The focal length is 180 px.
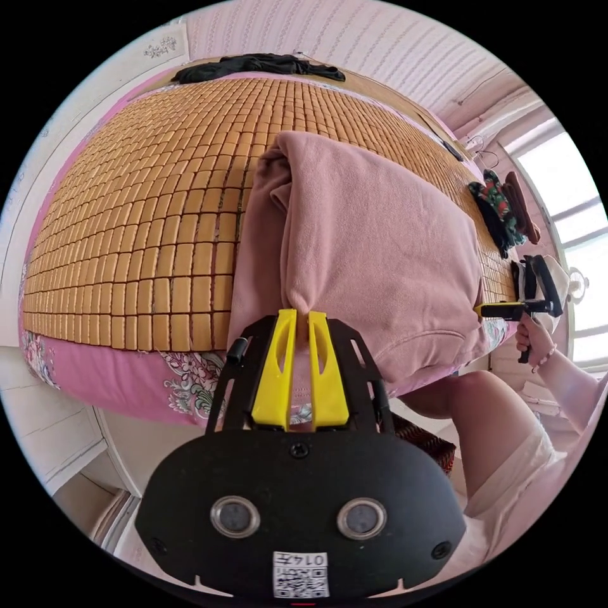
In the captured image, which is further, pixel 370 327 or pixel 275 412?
pixel 370 327

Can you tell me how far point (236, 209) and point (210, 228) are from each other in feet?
0.122

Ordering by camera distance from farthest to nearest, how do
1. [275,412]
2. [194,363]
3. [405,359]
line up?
[405,359]
[194,363]
[275,412]

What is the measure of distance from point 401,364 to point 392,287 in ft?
0.308

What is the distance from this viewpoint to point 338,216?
16.9 centimetres

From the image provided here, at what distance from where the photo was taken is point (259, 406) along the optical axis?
63mm

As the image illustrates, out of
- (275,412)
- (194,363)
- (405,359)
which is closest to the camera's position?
(275,412)

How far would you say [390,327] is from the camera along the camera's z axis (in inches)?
7.44

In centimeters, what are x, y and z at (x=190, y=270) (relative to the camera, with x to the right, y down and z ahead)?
(-12.0, -4.0, 15.7)

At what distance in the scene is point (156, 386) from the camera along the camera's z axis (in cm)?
13.9

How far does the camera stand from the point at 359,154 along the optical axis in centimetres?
16.8

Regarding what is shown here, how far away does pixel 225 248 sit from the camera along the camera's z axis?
0.171 metres

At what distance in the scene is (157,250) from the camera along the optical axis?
14.9cm

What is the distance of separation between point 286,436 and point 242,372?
0.037m

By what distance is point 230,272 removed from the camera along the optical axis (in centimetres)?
17.0

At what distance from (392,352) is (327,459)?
17.5 cm

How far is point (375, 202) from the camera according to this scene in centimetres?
17.9

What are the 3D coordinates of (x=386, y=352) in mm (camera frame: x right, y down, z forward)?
(90, 48, 188)

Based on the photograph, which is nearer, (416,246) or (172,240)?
(172,240)

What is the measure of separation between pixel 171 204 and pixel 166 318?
13.8cm

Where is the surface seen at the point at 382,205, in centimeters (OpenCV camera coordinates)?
(9.1, -12.6, 18.2)

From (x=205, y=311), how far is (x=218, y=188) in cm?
15.2

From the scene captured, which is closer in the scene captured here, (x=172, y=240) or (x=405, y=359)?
(x=172, y=240)
